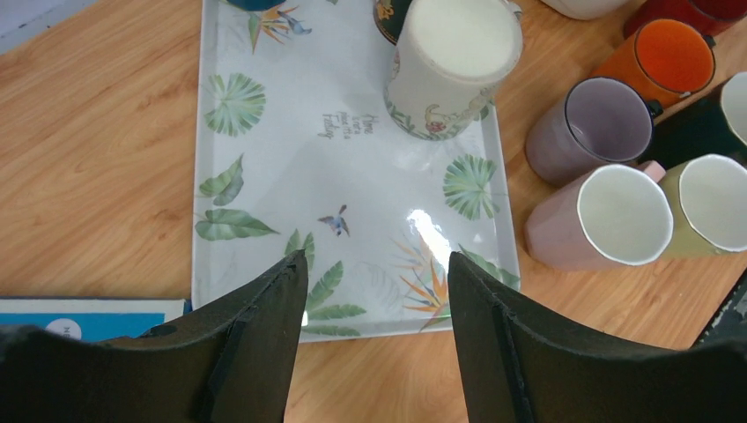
If you had to nudge the dark green mug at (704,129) out of the gripper's reach, which direction, left or right, in the camera frame would you nudge it?

Right

Cropping away the half of the image with the dark green mug, which half would be kept, left or right?

Left

If a grasp were aimed at the exact centre of this view, on which side of the handle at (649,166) would the gripper close, left or right?

Left

In photo terms, if a rope tied to the handle is pulled rightwards, does the handle move away from the centre or toward the centre?

Away from the centre

